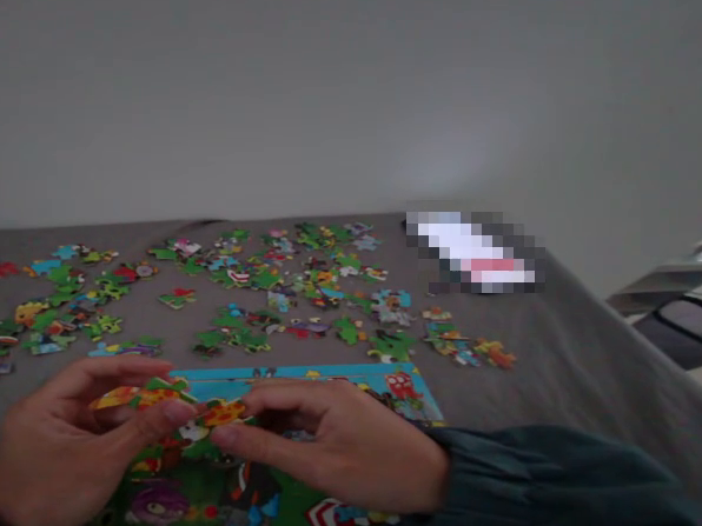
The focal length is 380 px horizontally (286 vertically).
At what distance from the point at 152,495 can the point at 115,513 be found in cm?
2.4

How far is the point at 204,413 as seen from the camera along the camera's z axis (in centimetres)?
16.6

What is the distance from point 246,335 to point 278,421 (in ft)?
0.398

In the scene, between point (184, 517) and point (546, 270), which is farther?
point (546, 270)

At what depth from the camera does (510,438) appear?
0.211 metres

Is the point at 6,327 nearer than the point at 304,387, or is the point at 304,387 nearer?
the point at 304,387

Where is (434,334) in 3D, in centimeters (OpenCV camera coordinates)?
(7.6, 8.9, 38.0)

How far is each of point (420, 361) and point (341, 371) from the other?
0.073 meters

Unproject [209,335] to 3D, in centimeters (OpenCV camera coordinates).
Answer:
(-12.0, 8.1, 30.6)

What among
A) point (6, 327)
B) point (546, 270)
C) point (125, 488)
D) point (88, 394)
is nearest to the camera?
point (88, 394)

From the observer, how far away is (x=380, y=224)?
520mm

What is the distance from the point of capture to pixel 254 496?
0.200 m

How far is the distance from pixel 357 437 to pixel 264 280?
0.825ft

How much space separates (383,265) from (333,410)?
11.83 inches

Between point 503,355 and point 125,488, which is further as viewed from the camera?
point 503,355

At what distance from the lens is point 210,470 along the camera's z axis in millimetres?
204

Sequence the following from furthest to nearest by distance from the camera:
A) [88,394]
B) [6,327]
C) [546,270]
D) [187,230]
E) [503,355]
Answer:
[546,270], [187,230], [503,355], [6,327], [88,394]

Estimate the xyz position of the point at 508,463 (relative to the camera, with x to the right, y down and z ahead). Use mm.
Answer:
(73, 124, 183)

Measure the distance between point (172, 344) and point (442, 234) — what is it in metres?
0.373

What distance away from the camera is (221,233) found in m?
0.436

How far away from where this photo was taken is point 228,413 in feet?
0.566

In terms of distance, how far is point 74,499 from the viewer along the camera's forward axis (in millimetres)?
113

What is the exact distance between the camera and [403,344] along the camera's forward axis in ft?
1.173
